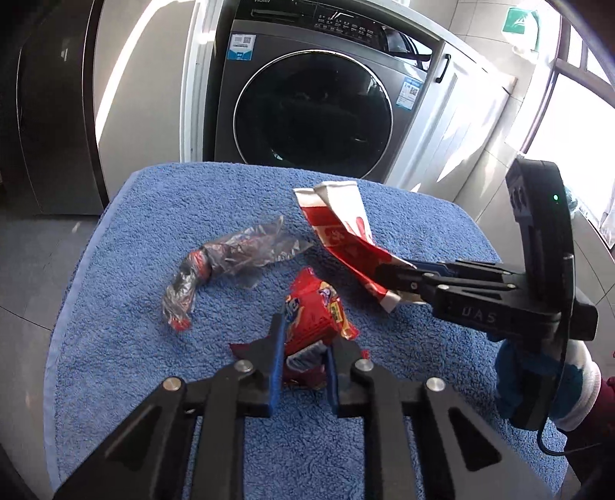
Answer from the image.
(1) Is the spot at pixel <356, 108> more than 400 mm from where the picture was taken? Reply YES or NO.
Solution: YES
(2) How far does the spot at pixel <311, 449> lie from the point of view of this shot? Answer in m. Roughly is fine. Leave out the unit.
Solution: 0.11
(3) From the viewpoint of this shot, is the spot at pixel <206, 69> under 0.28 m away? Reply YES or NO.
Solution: NO
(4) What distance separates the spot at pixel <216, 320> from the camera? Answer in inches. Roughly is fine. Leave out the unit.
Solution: 6
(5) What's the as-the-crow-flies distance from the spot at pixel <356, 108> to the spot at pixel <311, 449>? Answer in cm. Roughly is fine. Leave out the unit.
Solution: 73
